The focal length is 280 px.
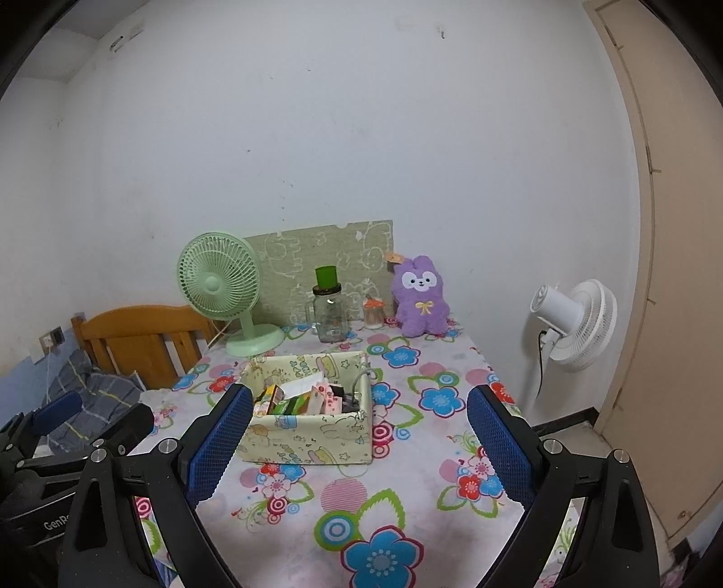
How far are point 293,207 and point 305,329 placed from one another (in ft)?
1.15

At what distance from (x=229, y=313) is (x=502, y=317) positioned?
805mm

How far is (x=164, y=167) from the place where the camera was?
2.140 feet

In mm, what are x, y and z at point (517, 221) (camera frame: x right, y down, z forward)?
(484, -271, 724)

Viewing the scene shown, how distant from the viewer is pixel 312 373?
44.7 centimetres

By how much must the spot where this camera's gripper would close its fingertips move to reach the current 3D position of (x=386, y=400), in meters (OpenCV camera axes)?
(0.045, 0.120, 0.337)

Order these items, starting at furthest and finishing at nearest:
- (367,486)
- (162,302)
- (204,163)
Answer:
(162,302)
(204,163)
(367,486)

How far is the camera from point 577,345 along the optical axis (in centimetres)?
58.3

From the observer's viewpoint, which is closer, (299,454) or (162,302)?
(299,454)

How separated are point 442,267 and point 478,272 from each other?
0.388ft

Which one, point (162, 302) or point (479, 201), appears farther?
point (162, 302)

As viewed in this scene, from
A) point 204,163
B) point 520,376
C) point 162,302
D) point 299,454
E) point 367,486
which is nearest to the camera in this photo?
point 367,486

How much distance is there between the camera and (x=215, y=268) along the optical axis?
54.7 centimetres

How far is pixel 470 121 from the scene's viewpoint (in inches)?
24.54

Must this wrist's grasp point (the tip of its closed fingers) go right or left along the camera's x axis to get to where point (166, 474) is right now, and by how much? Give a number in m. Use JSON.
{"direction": "left", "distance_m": 0.054}

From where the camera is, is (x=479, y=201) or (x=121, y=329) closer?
(x=479, y=201)

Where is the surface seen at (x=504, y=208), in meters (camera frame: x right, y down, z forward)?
(0.433, -0.303, 0.712)

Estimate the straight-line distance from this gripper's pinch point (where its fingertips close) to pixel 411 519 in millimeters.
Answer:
238

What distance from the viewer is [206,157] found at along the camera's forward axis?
655 mm

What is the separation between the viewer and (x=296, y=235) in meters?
0.75

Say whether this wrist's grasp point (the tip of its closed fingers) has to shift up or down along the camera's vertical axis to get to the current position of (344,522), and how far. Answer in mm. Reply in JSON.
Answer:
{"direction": "down", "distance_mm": 206}

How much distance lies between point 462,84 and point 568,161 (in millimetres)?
439

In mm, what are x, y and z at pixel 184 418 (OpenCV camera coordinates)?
(-341, 210, 435)

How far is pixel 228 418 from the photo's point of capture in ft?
0.28

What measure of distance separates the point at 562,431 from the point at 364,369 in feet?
4.40

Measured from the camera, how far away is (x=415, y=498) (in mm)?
274

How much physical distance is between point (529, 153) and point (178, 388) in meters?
1.17
